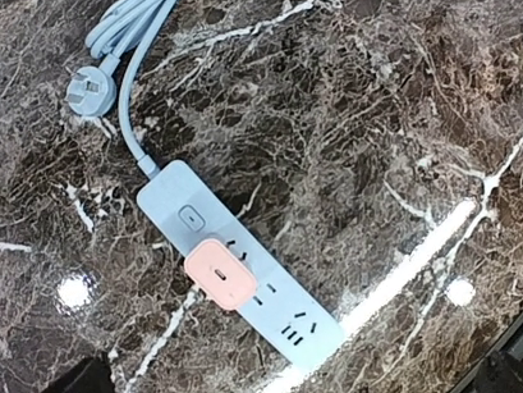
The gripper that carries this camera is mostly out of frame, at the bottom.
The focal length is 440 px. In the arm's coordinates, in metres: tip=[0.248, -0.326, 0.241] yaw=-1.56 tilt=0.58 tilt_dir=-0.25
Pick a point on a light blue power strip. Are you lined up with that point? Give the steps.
Light blue power strip: at (178, 202)
Where the gripper would land: (254, 286)
Offset right in the picture ≈ -0.047 m
Offset up in the picture ≈ 0.050 m
Picture right, in the arm's axes = (cos(yaw), sin(yaw)) = (cos(-1.56), sin(-1.56)) = (0.011, -1.000)
Picture up, in the arm's axes = (-sin(yaw), cos(yaw)) = (1.000, 0.011)
Move = offset right × picture right + offset up × picture up = -0.047 × (0.011, -1.000) + 0.050 × (1.000, 0.011) = (0.049, 0.048) m
New position = tip + move = (0.248, -0.326) + (0.049, 0.048) = (0.297, -0.278) m
Length of the move = √(0.049² + 0.048²) = 0.069 m
Lined up (within 0.02 m)? 0.069 ≥ 0.02, so no
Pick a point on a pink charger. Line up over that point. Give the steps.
Pink charger: at (215, 268)
Where the gripper would land: (254, 286)
Offset right in the picture ≈ -0.022 m
Offset up in the picture ≈ 0.010 m
Picture right, in the arm's axes = (cos(yaw), sin(yaw)) = (cos(-1.56), sin(-1.56)) = (0.011, -1.000)
Picture up, in the arm's axes = (-sin(yaw), cos(yaw)) = (1.000, 0.011)
Move = offset right × picture right + offset up × picture up = -0.022 × (0.011, -1.000) + 0.010 × (1.000, 0.011) = (0.010, 0.022) m
New position = tip + move = (0.248, -0.326) + (0.010, 0.022) = (0.258, -0.304) m
Length of the move = √(0.010² + 0.022²) = 0.024 m
Lined up to begin with (within 0.02 m)? 0.024 ≥ 0.02, so no
